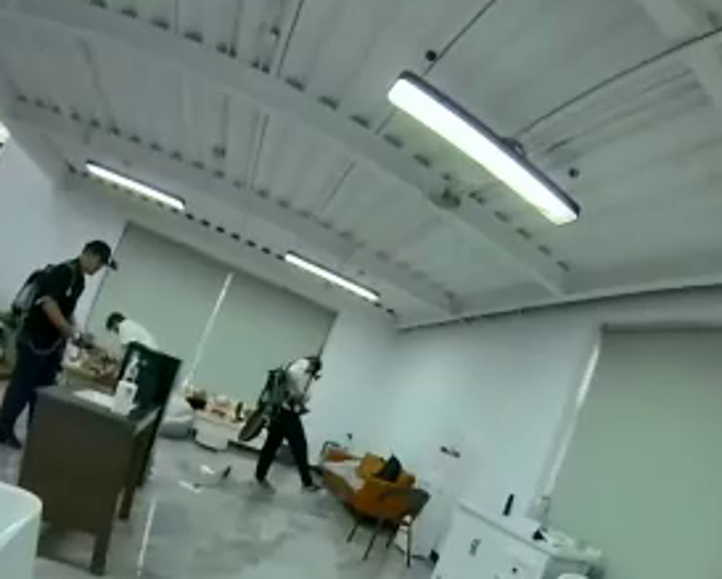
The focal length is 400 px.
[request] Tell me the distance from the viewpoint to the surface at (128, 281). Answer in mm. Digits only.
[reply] 5277
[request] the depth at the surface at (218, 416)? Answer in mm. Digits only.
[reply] 5368
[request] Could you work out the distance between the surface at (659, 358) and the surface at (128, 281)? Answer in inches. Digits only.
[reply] 234.8
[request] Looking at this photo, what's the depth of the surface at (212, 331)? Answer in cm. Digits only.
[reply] 535.8
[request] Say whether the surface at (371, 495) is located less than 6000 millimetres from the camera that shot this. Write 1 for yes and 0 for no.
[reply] 1
